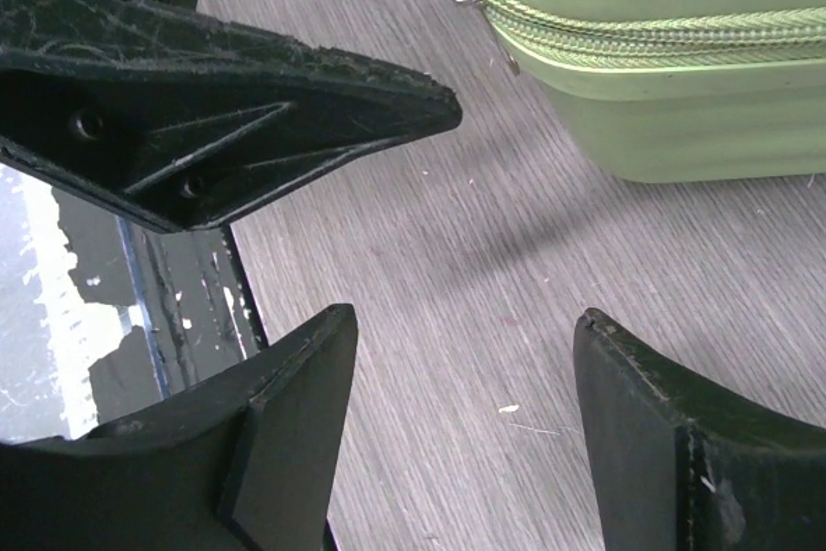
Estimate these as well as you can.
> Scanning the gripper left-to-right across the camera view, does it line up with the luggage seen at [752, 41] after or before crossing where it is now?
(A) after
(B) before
(A) after
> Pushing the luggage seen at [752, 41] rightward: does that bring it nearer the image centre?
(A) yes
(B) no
(B) no
